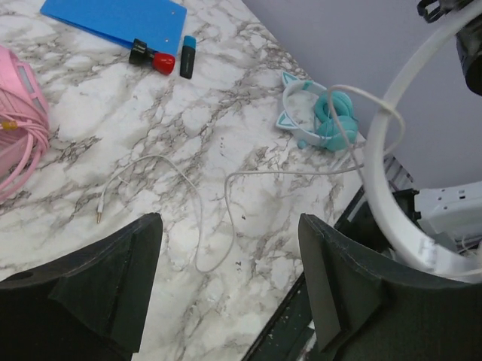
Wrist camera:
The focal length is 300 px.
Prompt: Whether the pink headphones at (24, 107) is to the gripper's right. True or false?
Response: false

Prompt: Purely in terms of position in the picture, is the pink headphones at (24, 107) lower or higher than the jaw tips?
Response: higher

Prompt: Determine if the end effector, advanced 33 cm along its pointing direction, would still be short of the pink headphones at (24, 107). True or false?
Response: false

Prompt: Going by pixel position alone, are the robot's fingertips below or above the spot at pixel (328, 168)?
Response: below

